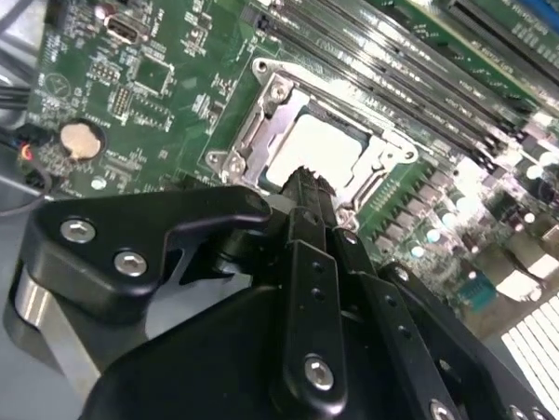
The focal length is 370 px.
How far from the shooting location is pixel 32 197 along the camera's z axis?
0.669 feet

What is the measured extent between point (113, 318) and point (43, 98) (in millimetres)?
169

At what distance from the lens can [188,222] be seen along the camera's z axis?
88 mm

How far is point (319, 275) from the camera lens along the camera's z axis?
0.09m

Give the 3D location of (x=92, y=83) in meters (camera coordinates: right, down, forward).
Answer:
(-0.093, -0.063, 0.184)

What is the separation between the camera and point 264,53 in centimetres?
17.7

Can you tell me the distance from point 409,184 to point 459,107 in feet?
0.16

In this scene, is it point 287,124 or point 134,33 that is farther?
point 287,124

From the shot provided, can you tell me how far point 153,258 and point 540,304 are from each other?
9.53 inches

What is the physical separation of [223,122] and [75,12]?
8.2 centimetres

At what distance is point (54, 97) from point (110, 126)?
2.9 centimetres

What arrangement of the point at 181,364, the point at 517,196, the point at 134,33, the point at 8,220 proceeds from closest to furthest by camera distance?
the point at 181,364 < the point at 134,33 < the point at 8,220 < the point at 517,196

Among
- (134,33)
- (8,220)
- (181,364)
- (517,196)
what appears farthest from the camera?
(517,196)

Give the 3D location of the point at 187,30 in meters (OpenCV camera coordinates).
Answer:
(-0.043, -0.084, 0.172)

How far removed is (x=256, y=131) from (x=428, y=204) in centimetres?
11.3

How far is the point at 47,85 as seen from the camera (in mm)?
184

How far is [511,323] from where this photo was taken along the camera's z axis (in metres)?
0.23

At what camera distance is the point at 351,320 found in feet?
0.30

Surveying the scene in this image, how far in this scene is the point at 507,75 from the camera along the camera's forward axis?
0.17m

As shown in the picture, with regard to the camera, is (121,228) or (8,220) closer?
(121,228)

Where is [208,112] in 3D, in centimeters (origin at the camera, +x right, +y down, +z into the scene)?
(-3.7, -5.1, 19.2)

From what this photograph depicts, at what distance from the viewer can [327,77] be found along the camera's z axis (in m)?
0.18

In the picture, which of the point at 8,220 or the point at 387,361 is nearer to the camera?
the point at 387,361
